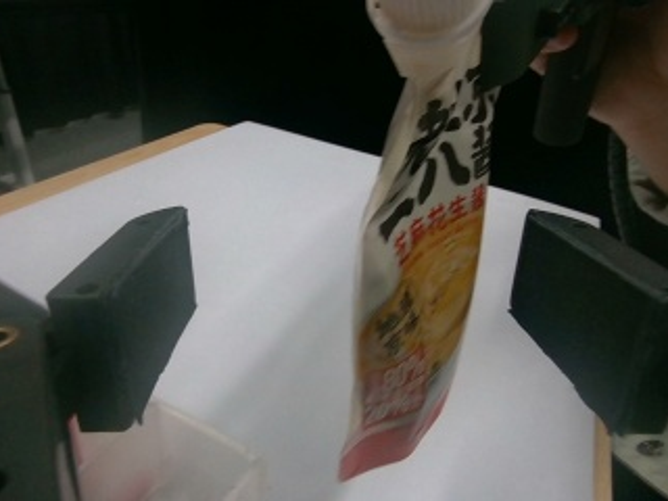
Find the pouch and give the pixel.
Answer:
(418, 282)

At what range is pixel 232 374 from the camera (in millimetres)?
289

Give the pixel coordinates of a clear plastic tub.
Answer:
[182,460]

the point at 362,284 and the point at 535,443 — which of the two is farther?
the point at 535,443

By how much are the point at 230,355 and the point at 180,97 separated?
1.274 meters

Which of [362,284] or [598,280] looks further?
[362,284]

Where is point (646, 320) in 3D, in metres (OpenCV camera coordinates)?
(0.052, 0.012, 0.076)

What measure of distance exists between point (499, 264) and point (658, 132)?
215 millimetres

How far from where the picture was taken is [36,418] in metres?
0.054

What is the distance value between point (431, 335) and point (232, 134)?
0.575 metres

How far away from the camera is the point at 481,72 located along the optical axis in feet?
0.399

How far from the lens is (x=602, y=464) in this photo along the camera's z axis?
26.2 centimetres

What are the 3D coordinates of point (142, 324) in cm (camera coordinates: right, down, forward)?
(-3.6, 1.4, 8.4)

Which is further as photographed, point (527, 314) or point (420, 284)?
point (420, 284)

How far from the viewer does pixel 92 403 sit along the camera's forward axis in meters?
0.078

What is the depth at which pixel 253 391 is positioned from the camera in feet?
0.919

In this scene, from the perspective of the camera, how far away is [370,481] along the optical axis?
0.241 meters

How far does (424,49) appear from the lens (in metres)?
0.107

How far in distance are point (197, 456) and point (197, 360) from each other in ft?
0.318
